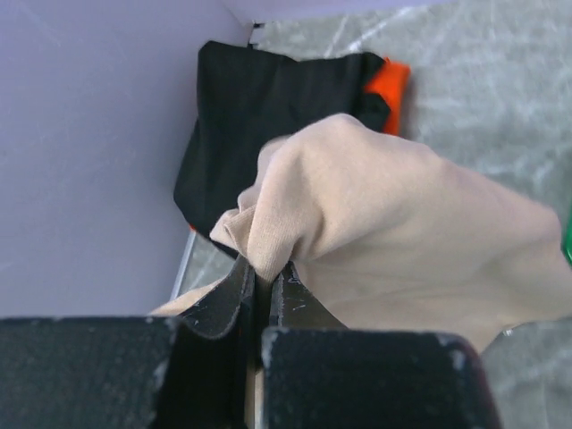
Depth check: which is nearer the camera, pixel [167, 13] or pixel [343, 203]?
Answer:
pixel [343, 203]
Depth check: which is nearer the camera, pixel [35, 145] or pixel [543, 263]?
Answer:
pixel [543, 263]
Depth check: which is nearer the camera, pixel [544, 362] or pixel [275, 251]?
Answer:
pixel [275, 251]
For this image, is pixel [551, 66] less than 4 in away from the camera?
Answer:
No.
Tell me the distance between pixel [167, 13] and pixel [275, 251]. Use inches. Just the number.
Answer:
15
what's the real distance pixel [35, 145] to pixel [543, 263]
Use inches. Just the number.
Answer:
15
